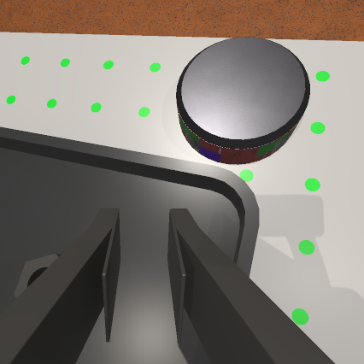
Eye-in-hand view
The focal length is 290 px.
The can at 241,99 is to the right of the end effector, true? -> yes
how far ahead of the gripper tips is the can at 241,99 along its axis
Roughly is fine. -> 4 in
